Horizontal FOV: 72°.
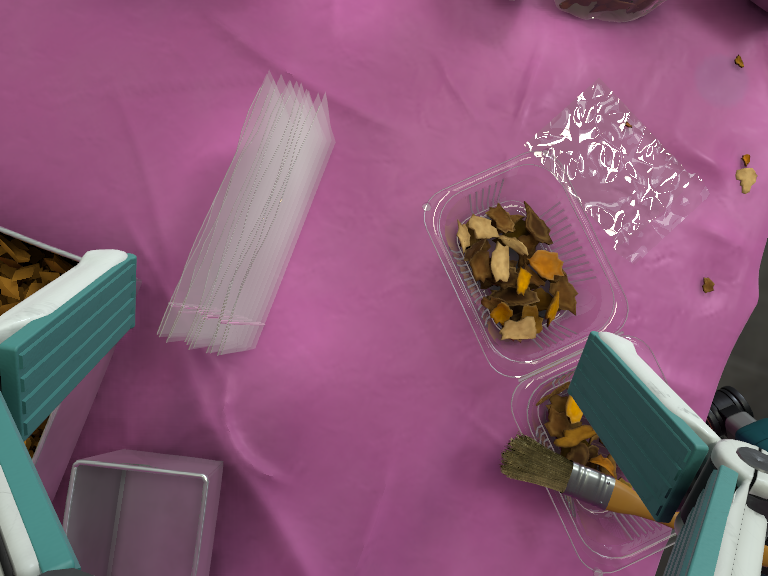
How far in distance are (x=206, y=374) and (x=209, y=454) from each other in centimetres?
5.4

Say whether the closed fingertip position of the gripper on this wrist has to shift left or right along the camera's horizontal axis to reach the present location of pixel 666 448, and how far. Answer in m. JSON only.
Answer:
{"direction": "right", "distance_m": 0.075}

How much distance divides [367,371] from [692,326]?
0.23 metres

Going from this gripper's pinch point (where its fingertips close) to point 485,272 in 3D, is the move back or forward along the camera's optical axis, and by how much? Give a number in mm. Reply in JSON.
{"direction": "forward", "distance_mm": 184}

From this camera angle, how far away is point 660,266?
14.70 inches

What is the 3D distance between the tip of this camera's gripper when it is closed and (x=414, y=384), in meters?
0.20

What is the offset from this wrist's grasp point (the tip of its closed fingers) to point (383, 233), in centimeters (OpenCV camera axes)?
(0.5, -5.1, 20.1)

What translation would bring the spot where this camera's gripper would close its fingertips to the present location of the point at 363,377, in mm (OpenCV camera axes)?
(-9, 49, 195)

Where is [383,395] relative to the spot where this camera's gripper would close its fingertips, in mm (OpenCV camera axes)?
(5, 62, 194)

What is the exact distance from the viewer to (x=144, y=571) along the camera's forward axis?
0.35 m

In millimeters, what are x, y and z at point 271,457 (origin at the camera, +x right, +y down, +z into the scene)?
(-77, 116, 362)

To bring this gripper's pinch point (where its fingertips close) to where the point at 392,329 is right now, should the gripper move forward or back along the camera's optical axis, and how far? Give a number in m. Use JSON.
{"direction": "forward", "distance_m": 0.197}

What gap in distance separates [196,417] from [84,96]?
24.2 cm

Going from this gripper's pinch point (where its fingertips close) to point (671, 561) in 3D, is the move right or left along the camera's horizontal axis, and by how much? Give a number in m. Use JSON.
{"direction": "right", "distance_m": 0.067}

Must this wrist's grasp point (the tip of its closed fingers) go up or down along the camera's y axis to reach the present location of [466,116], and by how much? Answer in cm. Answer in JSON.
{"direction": "up", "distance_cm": 13.5}

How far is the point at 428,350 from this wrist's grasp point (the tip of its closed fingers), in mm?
202

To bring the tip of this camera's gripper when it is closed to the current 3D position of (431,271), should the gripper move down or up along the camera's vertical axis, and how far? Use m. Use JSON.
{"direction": "up", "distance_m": 0.024}

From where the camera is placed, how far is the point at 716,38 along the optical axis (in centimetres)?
38.4

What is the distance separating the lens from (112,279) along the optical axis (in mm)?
145

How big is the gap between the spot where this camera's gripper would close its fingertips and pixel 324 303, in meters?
0.20
